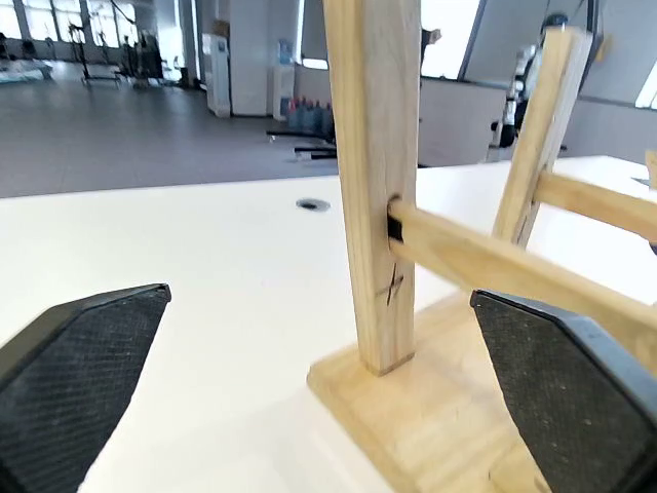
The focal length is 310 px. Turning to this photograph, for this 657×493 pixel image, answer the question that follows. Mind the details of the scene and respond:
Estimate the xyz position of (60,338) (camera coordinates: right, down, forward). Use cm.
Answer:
(-5.3, 1.4, 6.2)

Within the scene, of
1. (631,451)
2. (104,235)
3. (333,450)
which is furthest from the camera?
(104,235)

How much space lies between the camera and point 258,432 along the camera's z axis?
18.6 centimetres

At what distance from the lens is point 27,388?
0.186 feet

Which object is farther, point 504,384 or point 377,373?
point 377,373

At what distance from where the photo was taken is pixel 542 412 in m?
0.07

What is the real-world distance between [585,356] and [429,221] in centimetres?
9.9

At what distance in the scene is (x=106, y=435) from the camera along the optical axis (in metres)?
0.07

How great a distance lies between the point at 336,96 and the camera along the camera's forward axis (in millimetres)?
138

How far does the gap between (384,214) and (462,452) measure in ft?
0.48

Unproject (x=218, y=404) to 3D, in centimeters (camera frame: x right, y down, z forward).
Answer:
(-7.0, 8.6, 19.9)

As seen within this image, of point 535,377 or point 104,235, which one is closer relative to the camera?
point 535,377

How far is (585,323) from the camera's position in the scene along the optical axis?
0.07m

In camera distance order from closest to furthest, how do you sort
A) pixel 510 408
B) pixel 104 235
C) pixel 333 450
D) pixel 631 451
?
pixel 631 451 → pixel 510 408 → pixel 333 450 → pixel 104 235

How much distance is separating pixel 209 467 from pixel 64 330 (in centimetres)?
14.2

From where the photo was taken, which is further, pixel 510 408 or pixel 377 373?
pixel 377 373

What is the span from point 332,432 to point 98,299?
158mm

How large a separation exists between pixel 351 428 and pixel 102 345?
16.0 cm

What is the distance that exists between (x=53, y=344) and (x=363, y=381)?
7.17 inches

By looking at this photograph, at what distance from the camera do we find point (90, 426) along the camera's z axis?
0.07 metres

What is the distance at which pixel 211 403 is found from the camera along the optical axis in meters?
0.20

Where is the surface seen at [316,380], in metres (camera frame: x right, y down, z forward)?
(-0.008, 0.076, 0.213)

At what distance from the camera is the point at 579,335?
63 millimetres
